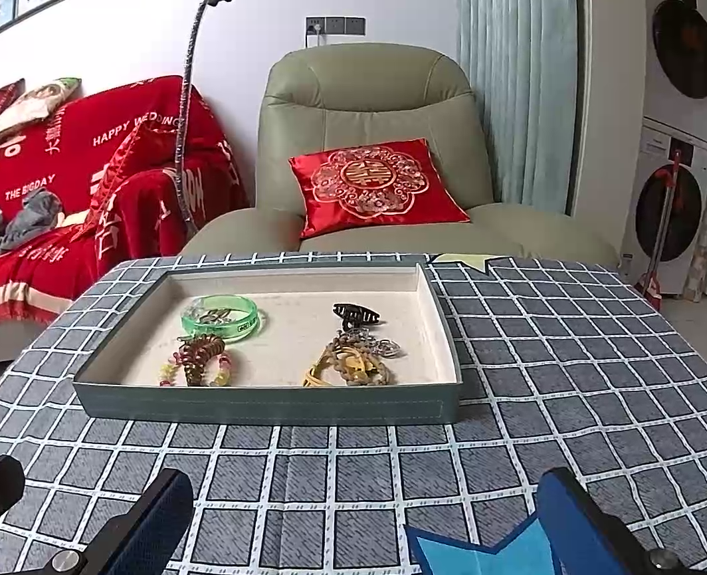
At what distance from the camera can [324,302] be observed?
1.411 ft

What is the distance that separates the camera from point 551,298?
1.458 ft

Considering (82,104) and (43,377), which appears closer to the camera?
(43,377)

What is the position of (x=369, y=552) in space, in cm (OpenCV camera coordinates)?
(0.8, 13.6, 18.0)

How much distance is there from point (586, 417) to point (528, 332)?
0.13 metres

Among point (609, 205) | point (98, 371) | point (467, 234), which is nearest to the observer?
point (98, 371)

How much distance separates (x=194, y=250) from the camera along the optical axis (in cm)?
79.8

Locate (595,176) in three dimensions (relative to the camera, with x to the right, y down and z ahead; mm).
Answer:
(773, -394, 1136)

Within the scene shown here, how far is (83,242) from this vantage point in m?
1.00

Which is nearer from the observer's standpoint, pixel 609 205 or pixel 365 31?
pixel 609 205

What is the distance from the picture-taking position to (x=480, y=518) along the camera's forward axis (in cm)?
19.5

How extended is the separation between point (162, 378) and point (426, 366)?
0.22 meters

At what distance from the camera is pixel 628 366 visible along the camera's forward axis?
321 millimetres

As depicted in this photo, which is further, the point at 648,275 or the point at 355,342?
the point at 648,275

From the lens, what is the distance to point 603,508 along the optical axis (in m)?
0.19

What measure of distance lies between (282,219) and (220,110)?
95.2cm

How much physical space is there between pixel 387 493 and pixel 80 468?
217mm

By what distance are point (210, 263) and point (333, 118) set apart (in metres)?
0.91

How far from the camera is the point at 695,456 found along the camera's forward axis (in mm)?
211

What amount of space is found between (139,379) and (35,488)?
13.5 cm

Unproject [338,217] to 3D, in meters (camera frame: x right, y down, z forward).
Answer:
(-0.036, -0.170, 0.982)

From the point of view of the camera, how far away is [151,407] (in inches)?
10.31

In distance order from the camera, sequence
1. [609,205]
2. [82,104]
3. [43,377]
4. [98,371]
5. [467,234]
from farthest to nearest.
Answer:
[82,104] → [609,205] → [467,234] → [43,377] → [98,371]
